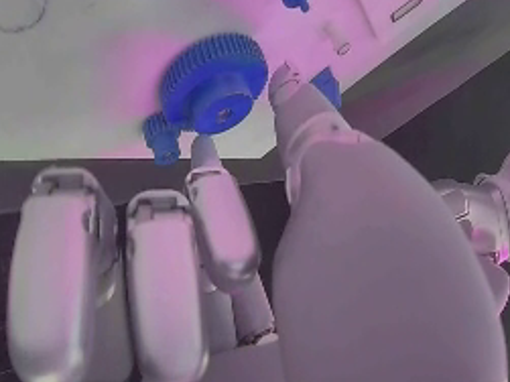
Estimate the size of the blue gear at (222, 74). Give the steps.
Actual span ~ 5.7 cm
Opposite edges: (172, 125), (254, 44)
Span in the image = sqrt((254 - 172)**2 + (125 - 44)**2) = 115 px
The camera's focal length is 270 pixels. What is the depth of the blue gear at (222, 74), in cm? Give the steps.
Distance from the camera = focal length * actual span / span in the image = 270 * 5.7 / 115 = 13.4 cm
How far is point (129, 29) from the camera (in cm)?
9.4
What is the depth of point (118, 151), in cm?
16.4
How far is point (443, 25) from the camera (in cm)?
22.7
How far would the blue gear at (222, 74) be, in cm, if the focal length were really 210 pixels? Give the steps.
Distance from the camera = focal length * actual span / span in the image = 210 * 5.7 / 115 = 10.4 cm
